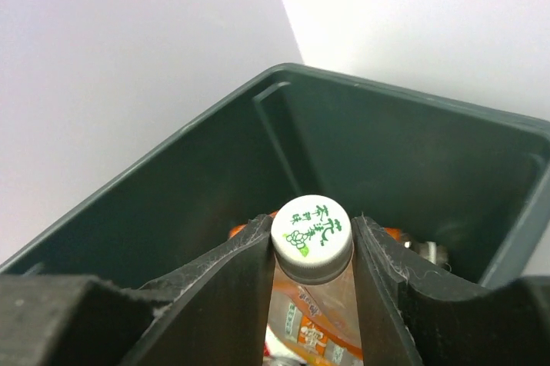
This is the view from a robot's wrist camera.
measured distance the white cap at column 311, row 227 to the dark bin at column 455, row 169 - 0.157 metres
